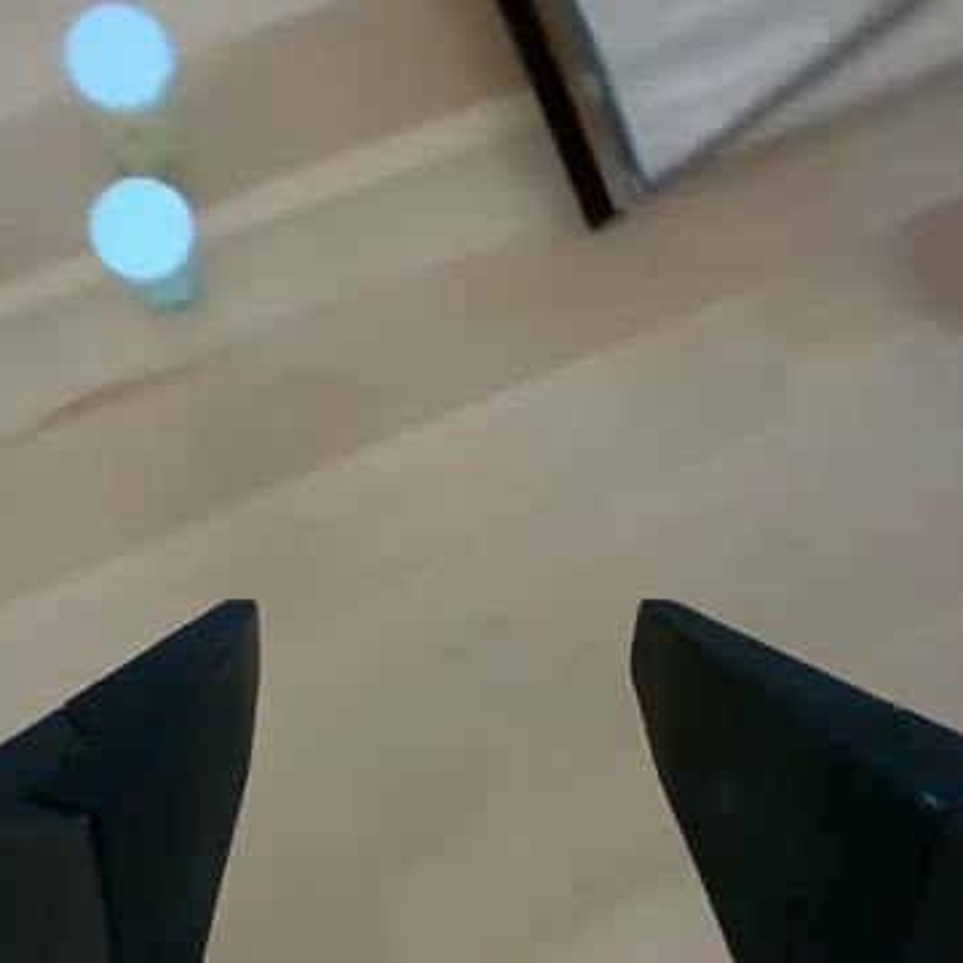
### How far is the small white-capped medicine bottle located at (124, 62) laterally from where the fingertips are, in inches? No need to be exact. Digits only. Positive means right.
-3

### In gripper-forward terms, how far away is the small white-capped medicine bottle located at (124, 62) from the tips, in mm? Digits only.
146

